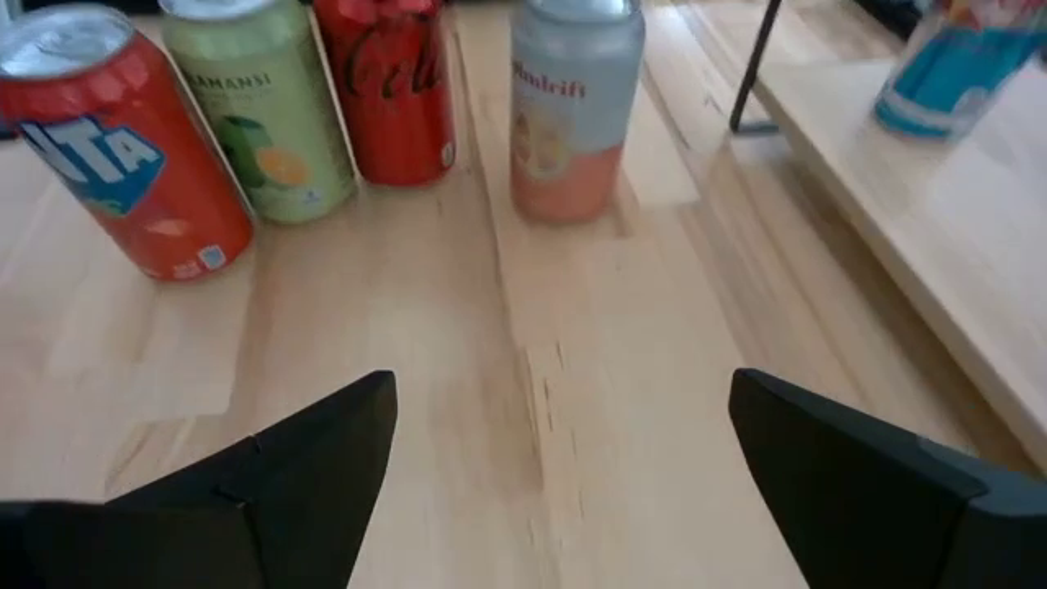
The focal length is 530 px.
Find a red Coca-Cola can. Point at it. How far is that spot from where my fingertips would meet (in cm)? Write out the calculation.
Where the fingertips would meet: at (571, 389), depth ≈ 10.9 cm
Red Coca-Cola can: at (385, 90), depth ≈ 27.8 cm
Forward = object depth - fingertip depth = 27.8 - 10.9 = 16.9 cm
Right of the fingertips ≈ -8.1 cm
Down from the fingertips ≈ -12.8 cm
Total distance = √(forward² + right² + down²) = √(16.9² + (-8.1)² + (-12.8)²) = 22.7 cm
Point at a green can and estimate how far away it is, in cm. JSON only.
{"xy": [262, 107], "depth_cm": 25.4}
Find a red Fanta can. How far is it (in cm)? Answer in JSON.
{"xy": [113, 139], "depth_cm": 21.8}
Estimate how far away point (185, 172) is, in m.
0.248
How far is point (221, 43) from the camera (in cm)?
23.2
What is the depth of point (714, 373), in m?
0.263
